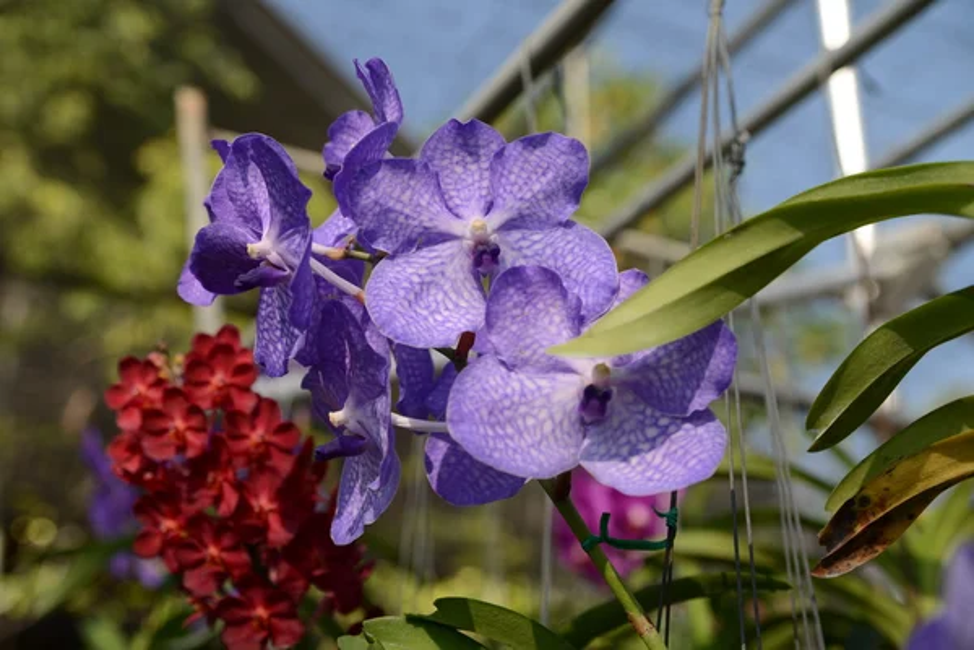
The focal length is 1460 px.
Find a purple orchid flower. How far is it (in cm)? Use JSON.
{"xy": [590, 394], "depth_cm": 49.7}
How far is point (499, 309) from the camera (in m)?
0.501
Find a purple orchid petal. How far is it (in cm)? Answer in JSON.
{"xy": [651, 447], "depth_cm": 49.5}
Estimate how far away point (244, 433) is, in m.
0.695
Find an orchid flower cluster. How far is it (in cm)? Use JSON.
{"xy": [456, 303], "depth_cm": 52.4}
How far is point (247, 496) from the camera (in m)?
0.678
